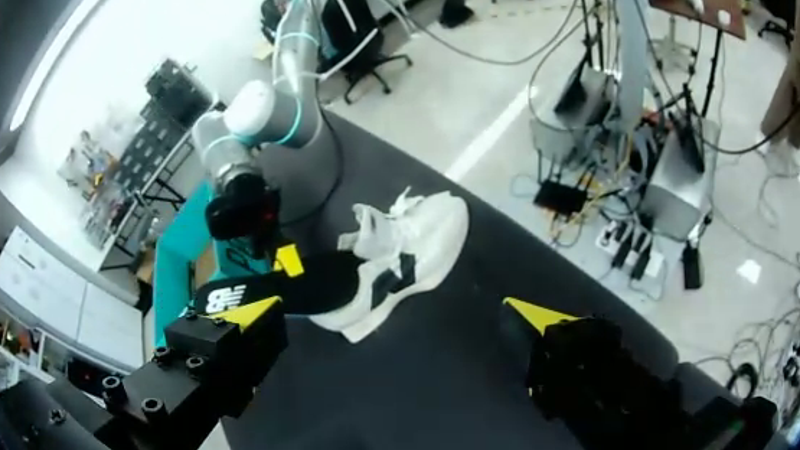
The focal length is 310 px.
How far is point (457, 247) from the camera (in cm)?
44.2
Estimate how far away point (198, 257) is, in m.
0.812
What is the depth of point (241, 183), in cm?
42.8
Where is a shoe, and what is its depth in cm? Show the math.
Position in the image: (411, 244)
Opposite edges: (338, 239), (438, 285)
Span in the image = √((438 − 338)² + (285 − 239)²) = 110 px
Real span ≈ 16.3 cm
Depth = focal length × real span ÷ span in the image = 310 × 16.3 ÷ 110 = 45.9 cm
